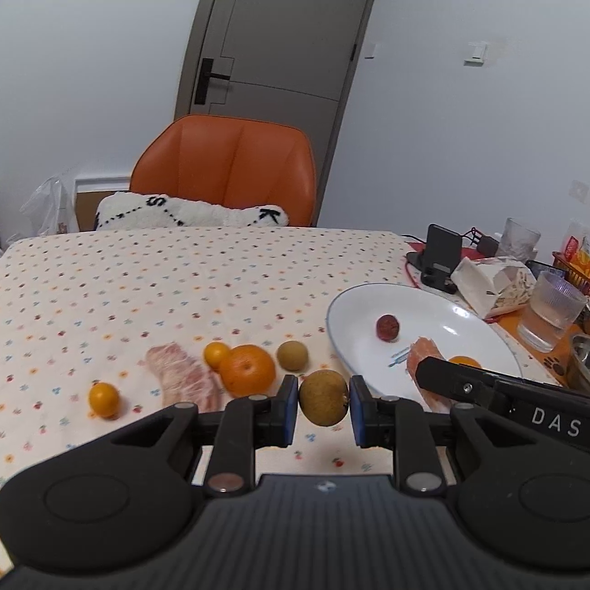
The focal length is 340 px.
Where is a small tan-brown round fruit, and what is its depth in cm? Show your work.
Position in the image: (324, 392)
Edges: (323, 370), (323, 426)
Apparent size = 426 − 370 = 56 px
Actual size ≈ 2.5 cm
Distance from the camera = focal length × actual size ÷ apparent size = 340 × 2.5 ÷ 56 = 15.2 cm
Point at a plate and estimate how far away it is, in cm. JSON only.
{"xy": [425, 314], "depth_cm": 38.5}
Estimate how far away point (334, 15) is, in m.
1.283
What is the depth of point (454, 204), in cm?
110.3
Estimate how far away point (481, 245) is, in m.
0.747
